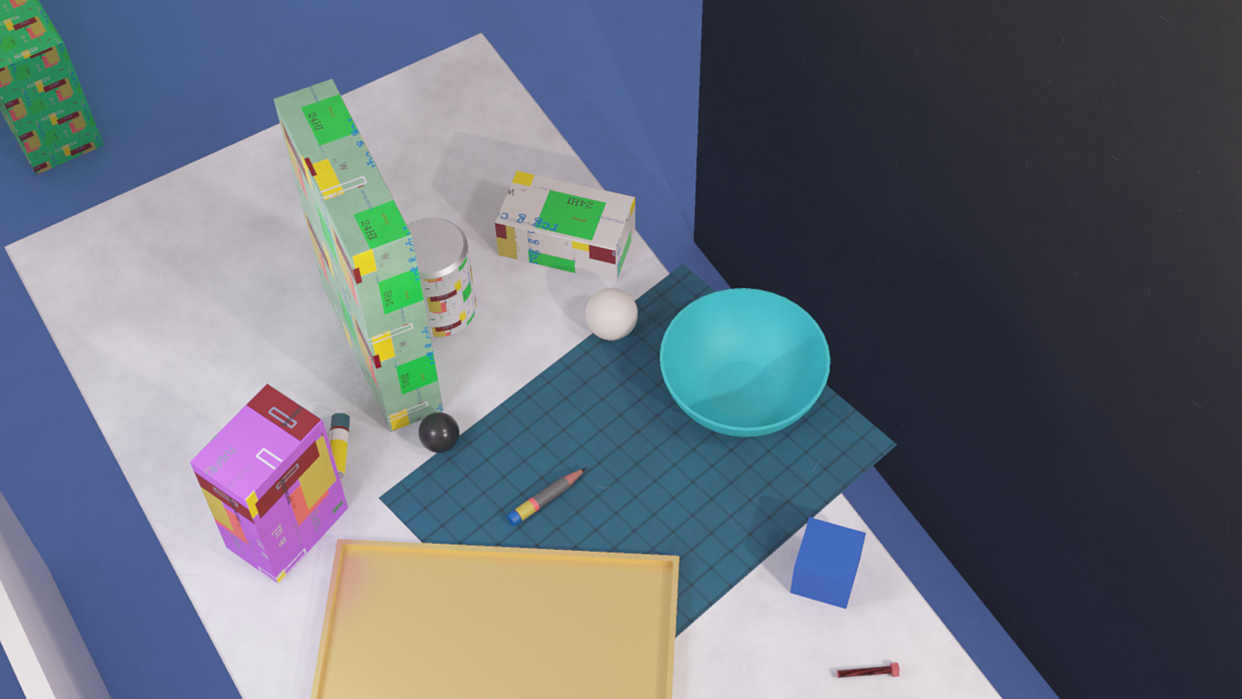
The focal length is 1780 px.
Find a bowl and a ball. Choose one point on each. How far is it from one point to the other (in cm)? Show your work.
Bowl: at (744, 361), depth ~ 177.7 cm
Ball: at (611, 313), depth ~ 175.8 cm
Offset in the image plane ~ 14.1 cm
Depth offset = 177.7 - 175.8 = 1.9 cm
Distance = sqrt(offset in the image plane**2 + depth offset**2) = sqrt(14.1**2 + 1.9**2) = 14.2 cm
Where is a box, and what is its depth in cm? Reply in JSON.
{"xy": [271, 483], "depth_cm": 154.0}
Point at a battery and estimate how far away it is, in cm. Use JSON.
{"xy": [340, 440], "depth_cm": 171.7}
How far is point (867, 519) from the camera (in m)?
2.39
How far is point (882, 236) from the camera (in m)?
2.09
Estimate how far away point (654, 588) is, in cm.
164.2
